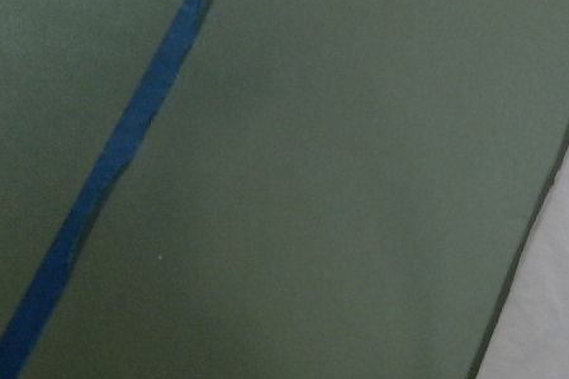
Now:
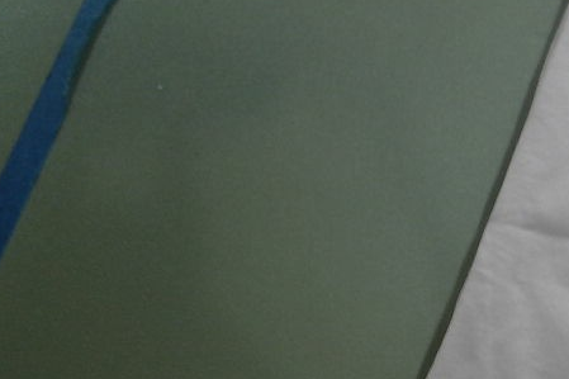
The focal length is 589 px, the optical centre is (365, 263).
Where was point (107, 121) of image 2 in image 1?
[107, 288]
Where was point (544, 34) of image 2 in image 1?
[525, 219]
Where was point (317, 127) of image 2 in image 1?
[307, 302]
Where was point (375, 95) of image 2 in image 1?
[364, 273]
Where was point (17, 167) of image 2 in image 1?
[17, 332]
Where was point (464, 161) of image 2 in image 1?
[445, 341]
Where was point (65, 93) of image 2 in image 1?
[69, 259]
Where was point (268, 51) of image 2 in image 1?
[265, 225]
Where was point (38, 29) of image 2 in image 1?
[47, 194]
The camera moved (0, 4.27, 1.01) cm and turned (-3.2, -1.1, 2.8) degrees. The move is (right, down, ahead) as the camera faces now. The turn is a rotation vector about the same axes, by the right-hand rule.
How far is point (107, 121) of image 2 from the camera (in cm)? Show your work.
In image 1: (107, 288)
Lens distortion: small
Corrected for the turn = (107, 288) rotated by (3.2, 1.1, -2.8) degrees = (121, 267)
Shift in y = 267 − 121 = 146 px
Pixels from centre = 267 − 263 = 4 px
Depth = (focal length × move down − pixels from centre × move ahead) ÷ shift = (589 × 4.27 − 4 × 1.01) ÷ 146 = (2515.03 − 4.04) ÷ 146 = 2510.99 ÷ 146 = 17.2 cm
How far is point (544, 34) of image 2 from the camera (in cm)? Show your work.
In image 1: (525, 219)
Lens distortion: small
Corrected for the turn = (525, 219) rotated by (3.2, 1.1, -2.8) degrees = (535, 177)
Shift in y = 177 − 34 = 143 px
Pixels from centre = 177 − 263 = -86 px
Depth = (focal length × move down − pixels from centre × move ahead) ÷ shift = (589 × 4.27 − (-86) × 1.01) ÷ 143 = (2515.03 − (-86.86)) ÷ 143 = 2601.89 ÷ 143 = 18.2 cm
